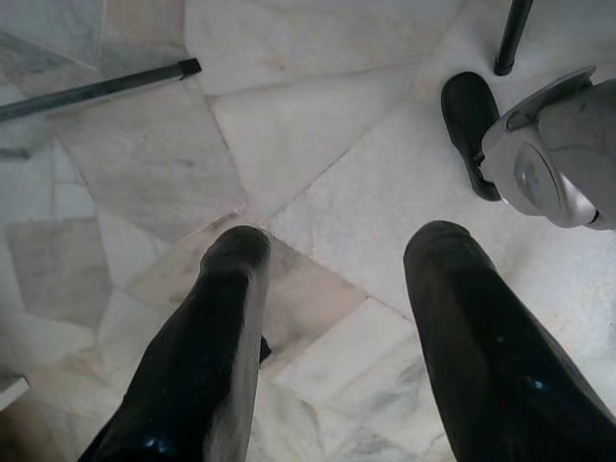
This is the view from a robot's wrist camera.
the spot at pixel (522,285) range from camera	628 millimetres
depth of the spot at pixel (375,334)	711 millimetres
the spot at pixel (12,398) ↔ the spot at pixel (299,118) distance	995 millimetres
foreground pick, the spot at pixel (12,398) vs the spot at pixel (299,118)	the spot at pixel (299,118)
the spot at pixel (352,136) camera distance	595 millimetres
